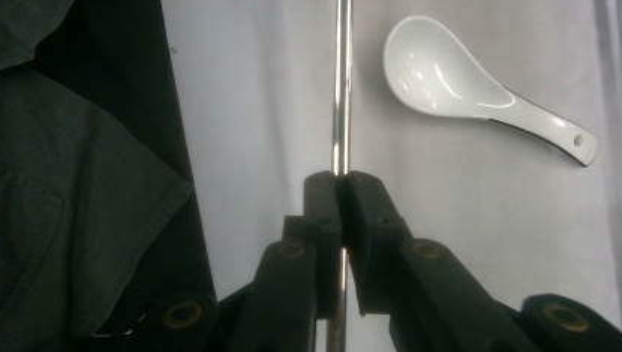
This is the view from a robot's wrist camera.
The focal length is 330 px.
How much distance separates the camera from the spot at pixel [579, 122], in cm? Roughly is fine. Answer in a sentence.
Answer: In camera coordinates, the spot at pixel [579, 122] has a depth of 18 cm.
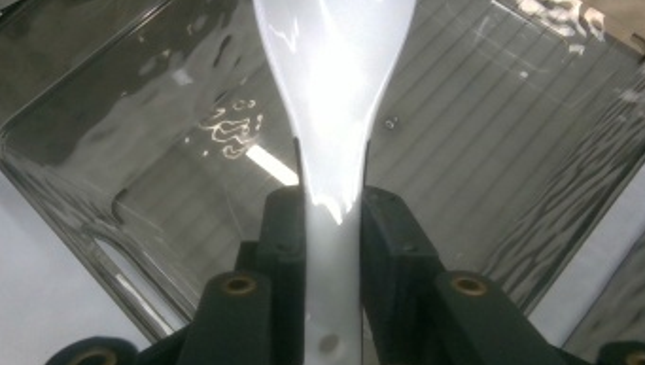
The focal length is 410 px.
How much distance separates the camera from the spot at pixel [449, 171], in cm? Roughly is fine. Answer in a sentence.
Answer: In camera coordinates, the spot at pixel [449, 171] has a depth of 21 cm.
